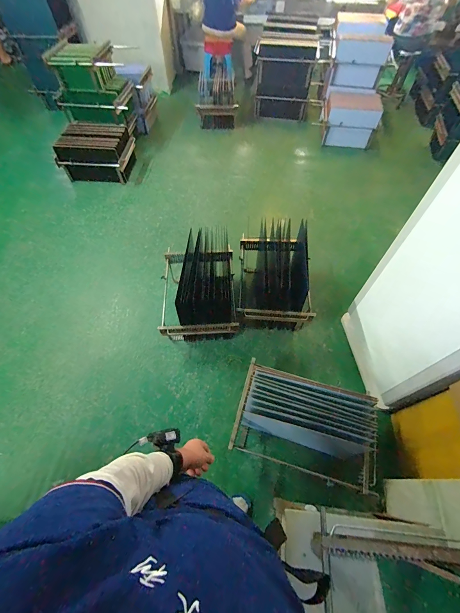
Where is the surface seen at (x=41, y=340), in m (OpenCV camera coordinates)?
(-1.149, 0.206, 1.697)

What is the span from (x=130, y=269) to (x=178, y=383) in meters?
0.865

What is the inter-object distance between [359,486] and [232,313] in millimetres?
920

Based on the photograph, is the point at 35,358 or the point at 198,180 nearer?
the point at 35,358

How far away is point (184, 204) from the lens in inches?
86.23

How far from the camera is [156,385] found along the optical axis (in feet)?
4.972

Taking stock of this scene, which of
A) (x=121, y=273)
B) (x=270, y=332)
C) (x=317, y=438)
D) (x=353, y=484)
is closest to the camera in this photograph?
(x=353, y=484)

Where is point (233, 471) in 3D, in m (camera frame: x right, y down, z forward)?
(0.017, 0.769, 1.296)

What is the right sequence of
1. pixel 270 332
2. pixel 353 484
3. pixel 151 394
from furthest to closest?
pixel 270 332 → pixel 151 394 → pixel 353 484

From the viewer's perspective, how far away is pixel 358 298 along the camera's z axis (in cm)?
151.4

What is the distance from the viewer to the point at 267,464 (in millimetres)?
1286

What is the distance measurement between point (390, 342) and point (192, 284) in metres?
0.986

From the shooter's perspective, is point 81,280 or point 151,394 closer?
point 151,394

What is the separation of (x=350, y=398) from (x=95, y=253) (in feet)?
6.092

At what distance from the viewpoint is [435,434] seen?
46.07 inches

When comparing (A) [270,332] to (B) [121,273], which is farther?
(B) [121,273]

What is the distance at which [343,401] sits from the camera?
118.4 cm

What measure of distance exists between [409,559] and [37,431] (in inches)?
63.82

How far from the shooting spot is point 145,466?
0.477m

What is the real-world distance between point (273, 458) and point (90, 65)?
2.843m

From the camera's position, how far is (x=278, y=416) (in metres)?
1.207

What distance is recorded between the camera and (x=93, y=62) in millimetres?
2098

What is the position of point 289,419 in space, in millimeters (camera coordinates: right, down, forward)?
(259, 488, 1204)
